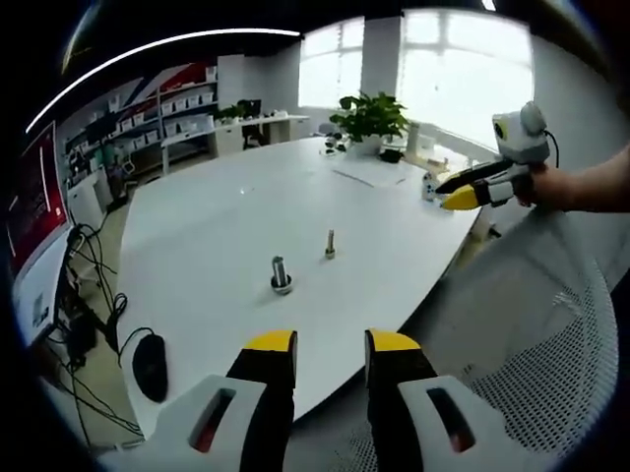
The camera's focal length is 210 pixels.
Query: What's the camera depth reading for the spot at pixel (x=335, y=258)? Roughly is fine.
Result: 42 centimeters
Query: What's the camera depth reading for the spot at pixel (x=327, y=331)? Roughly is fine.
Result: 29 centimeters
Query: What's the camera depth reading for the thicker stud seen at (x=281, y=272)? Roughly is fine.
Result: 32 centimeters
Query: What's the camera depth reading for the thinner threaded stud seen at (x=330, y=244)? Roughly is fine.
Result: 40 centimeters
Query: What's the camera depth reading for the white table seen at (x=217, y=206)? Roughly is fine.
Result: 56 centimeters
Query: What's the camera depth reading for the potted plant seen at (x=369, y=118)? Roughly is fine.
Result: 90 centimeters
